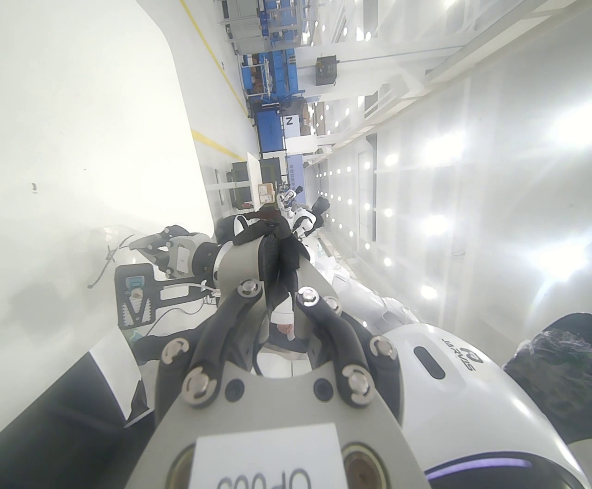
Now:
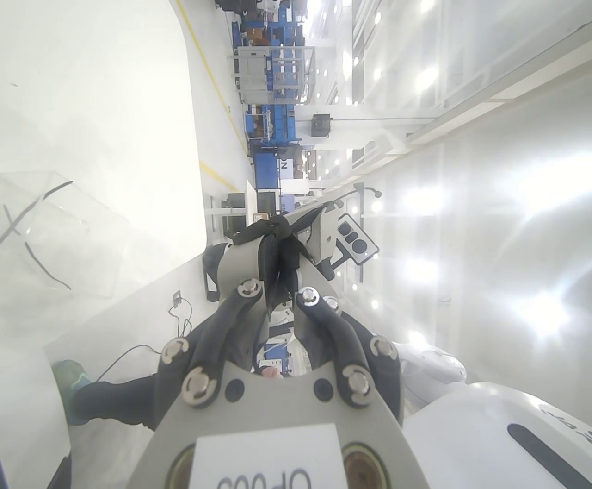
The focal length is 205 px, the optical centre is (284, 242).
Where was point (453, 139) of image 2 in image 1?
[482, 71]
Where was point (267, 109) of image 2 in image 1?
[264, 59]
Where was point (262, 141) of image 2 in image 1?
[263, 98]
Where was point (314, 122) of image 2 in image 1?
[318, 68]
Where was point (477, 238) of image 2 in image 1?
[499, 187]
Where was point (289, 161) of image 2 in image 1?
[294, 116]
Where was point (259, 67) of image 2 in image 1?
[250, 7]
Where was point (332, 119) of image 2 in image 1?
[339, 62]
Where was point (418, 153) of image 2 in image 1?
[439, 92]
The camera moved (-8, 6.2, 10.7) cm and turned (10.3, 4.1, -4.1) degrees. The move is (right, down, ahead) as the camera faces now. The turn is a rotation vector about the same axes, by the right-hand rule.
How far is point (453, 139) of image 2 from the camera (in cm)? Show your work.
In image 1: (482, 71)
Lens distortion: small
With the camera's turn undone = (482, 71) rotated by (-10.3, -4.1, 4.1) degrees = (445, 145)
Disparity in x = 445 - 453 = -8 px, too small to triangulate
Estimated depth ~ 394.4 cm
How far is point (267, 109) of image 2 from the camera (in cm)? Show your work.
In image 1: (264, 59)
Lens distortion: small
With the camera's turn undone = (264, 59) rotated by (-10.3, -4.1, 4.1) degrees = (263, 114)
Disparity in y = 114 - 109 = 5 px, too small to triangulate
Estimated depth ~ 533.8 cm
